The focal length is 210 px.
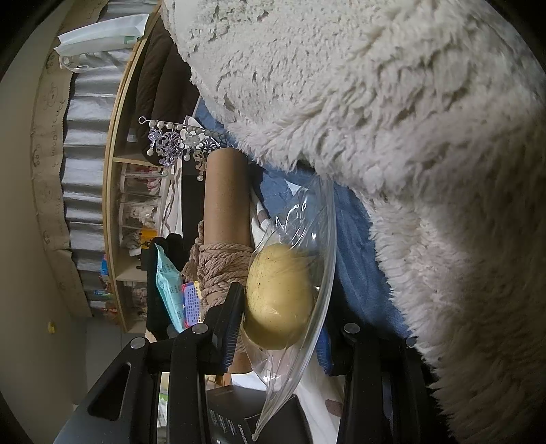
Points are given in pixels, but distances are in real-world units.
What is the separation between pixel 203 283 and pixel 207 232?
44 mm

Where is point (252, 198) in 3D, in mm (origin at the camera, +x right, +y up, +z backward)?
(-21, 33, -192)

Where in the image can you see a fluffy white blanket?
(410, 137)

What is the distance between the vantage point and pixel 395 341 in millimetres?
68

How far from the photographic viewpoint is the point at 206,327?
0.078 metres

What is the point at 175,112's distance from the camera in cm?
55.1

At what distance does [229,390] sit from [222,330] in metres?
0.164

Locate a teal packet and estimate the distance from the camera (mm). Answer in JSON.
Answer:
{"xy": [167, 283], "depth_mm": 266}

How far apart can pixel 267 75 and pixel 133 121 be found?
936 mm

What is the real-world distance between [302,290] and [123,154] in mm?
877

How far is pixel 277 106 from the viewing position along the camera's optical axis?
8.6 centimetres

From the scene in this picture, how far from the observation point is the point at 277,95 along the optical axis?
0.080m

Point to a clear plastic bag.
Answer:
[307,239]

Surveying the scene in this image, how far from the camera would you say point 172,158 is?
18.5 centimetres

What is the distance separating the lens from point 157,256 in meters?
0.348

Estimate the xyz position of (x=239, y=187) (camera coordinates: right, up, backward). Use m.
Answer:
(-0.033, 0.042, -0.185)

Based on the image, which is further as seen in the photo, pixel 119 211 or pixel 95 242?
pixel 95 242

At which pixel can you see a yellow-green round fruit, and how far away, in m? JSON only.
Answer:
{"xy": [280, 301], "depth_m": 0.095}

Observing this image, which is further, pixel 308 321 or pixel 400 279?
pixel 308 321

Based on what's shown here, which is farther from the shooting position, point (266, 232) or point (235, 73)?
point (266, 232)

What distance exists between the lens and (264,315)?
0.095 metres
